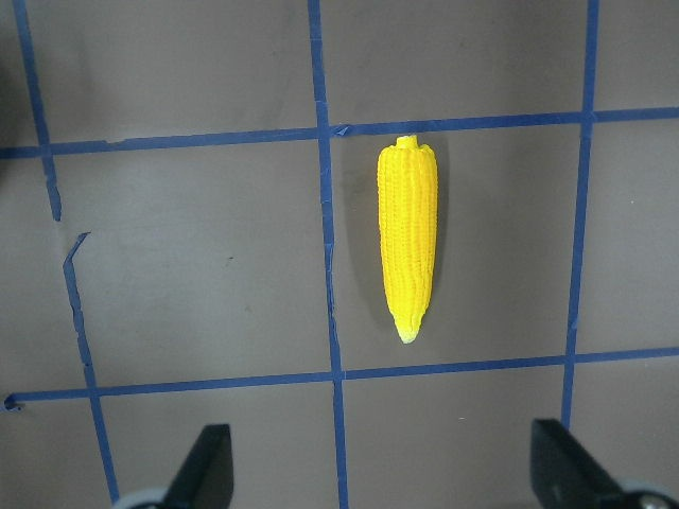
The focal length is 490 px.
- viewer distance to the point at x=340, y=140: 0.435 metres
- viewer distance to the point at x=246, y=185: 0.441 metres
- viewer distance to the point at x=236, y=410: 0.498 metres
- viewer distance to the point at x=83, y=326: 0.469 metres
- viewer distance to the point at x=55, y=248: 0.449 metres
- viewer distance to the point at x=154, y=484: 0.517 metres
